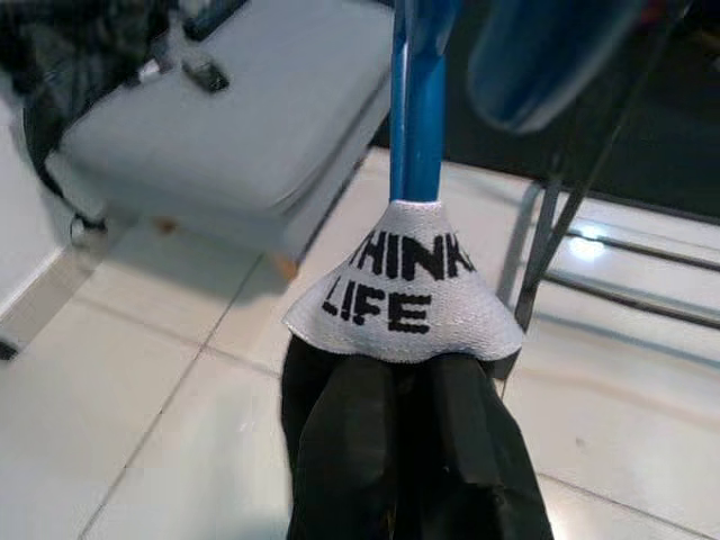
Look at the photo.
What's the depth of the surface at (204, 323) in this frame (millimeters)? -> around 850mm
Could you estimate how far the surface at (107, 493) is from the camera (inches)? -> around 27.9in
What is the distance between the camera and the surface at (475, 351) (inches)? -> around 3.3in
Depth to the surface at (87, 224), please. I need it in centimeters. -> around 82.2cm
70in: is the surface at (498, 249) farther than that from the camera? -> no
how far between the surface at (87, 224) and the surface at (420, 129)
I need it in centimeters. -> around 89.6cm
